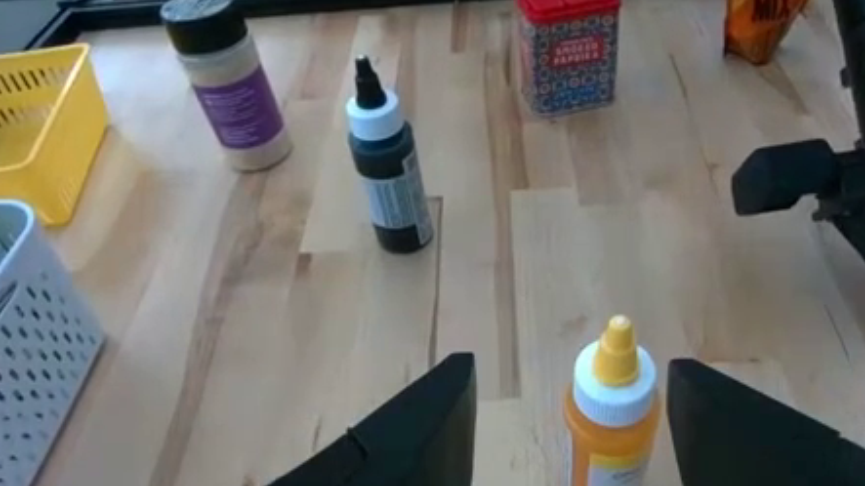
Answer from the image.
Turned a quarter turn clockwise, would the white cap at x=377, y=118 sit above the yellow bottle at x=608, y=426 in the picture?
a) yes
b) no
a
Turn the image upside down: which of the yellow bottle at x=608, y=426 or the white cap at x=377, y=118 would now appear higher?
a) the white cap
b) the yellow bottle
b
If the white cap at x=377, y=118 and the yellow bottle at x=608, y=426 swapped places, which way would the yellow bottle at x=608, y=426 have to move across the image, left or right?
a) right
b) left
b
If the arm drove the camera straight at either of the yellow bottle at x=608, y=426 or the white cap at x=377, y=118 at the same speed, which would leave less time to stop before impact?
a) the white cap
b) the yellow bottle
b
To drag the red box at x=567, y=47 away from the centre of the photo, which way should it be pulled, left or right?
a) right
b) left
a
